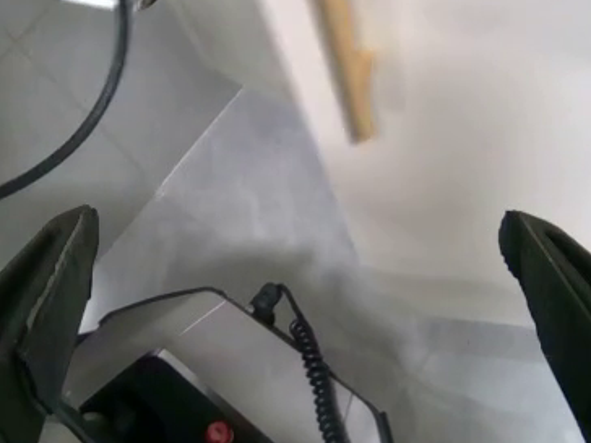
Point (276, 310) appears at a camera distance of 69.1 centimeters.
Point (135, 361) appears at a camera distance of 64.7 centimeters.
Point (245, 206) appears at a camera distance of 94.3 centimeters.
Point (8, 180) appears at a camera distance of 73.0 centimeters.
